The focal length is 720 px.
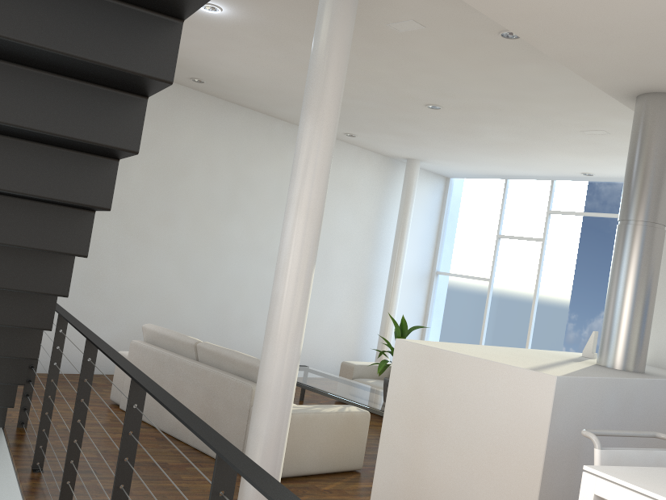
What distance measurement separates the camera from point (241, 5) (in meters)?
3.78

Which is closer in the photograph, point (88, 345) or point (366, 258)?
point (88, 345)

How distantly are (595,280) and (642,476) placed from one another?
577 cm

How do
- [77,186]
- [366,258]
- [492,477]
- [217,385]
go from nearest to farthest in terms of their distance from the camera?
[77,186] → [492,477] → [217,385] → [366,258]

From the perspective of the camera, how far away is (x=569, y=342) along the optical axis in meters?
7.26

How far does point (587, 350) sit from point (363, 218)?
3.76m

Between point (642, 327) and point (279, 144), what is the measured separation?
155 inches

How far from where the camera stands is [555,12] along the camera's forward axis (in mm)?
2774

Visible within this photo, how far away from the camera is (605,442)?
297 cm

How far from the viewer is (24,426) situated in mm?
3700

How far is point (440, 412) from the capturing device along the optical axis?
2.93 m

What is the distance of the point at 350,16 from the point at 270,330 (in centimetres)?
121

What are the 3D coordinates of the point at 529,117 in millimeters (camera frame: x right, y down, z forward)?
(1406, -947, 5183)

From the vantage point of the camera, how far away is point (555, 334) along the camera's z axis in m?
7.38

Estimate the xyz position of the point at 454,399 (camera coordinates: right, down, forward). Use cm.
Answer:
(49, 60, 289)

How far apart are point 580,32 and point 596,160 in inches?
141

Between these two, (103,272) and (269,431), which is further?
(103,272)

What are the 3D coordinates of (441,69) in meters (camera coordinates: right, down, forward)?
(0.66, -1.10, 4.36)

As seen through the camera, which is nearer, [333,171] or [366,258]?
[333,171]

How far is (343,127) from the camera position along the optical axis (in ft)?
21.4

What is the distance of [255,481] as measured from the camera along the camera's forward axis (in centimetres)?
121

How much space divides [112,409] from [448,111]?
10.4ft

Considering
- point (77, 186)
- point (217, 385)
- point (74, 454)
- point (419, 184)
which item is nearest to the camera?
point (77, 186)
